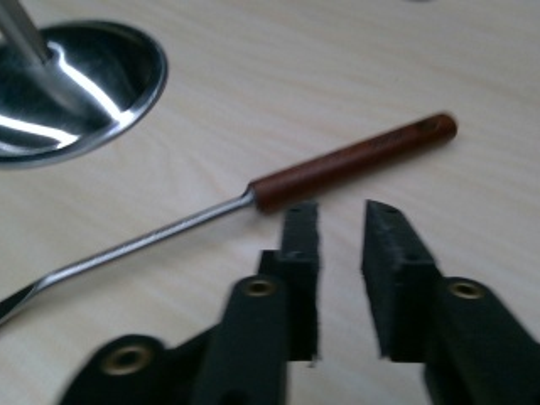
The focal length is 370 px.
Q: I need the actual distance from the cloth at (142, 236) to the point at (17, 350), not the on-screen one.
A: not in the image
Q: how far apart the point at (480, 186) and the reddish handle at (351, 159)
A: 7.6 centimetres
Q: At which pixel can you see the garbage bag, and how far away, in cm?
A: garbage bag not found
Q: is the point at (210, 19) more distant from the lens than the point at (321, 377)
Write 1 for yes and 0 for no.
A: 1
